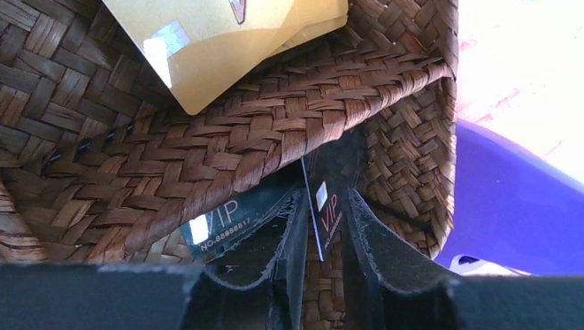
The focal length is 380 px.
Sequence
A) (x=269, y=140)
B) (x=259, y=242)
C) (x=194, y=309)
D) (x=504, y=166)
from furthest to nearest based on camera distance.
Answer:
(x=504, y=166) → (x=269, y=140) → (x=259, y=242) → (x=194, y=309)

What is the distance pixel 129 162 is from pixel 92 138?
0.110 feet

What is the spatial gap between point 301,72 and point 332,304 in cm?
10.6

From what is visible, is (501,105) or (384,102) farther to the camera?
(501,105)

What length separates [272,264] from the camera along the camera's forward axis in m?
0.078

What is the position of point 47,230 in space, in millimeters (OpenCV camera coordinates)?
(-58, 15, 97)

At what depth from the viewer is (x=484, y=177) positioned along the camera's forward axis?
22.9 cm

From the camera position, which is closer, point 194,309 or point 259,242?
point 194,309

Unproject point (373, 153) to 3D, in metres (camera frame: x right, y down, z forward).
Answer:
(0.046, -0.007, 0.210)

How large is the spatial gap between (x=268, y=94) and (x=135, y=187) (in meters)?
0.064

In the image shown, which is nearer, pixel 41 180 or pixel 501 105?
pixel 41 180

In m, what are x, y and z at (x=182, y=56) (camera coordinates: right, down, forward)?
(-0.037, -0.037, 0.131)

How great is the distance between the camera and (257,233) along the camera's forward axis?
0.098 m

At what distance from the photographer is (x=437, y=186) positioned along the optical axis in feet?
0.596

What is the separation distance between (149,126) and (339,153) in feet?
0.297

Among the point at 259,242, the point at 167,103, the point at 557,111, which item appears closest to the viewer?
the point at 259,242

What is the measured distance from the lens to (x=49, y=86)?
136mm

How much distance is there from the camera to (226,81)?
0.472 feet

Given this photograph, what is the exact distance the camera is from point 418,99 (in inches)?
6.75

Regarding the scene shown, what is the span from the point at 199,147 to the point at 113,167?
2.7cm

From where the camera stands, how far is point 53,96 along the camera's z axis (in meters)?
0.138

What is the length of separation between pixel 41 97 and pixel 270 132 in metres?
0.081

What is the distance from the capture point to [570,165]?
630 millimetres
